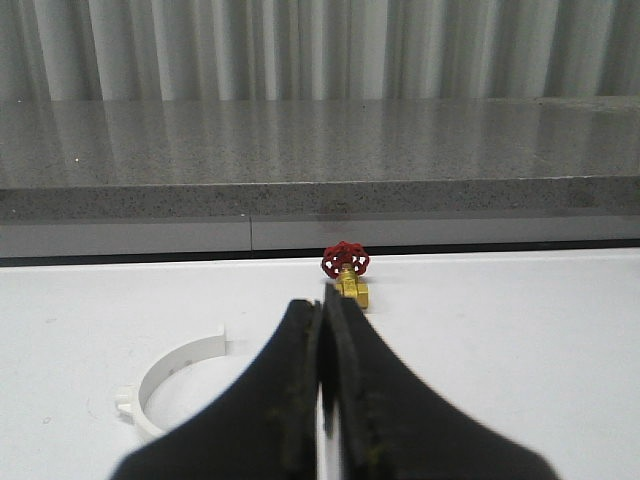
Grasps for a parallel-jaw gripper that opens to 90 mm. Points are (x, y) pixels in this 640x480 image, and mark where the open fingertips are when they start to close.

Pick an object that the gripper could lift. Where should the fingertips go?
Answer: [[121, 383], [172, 388]]

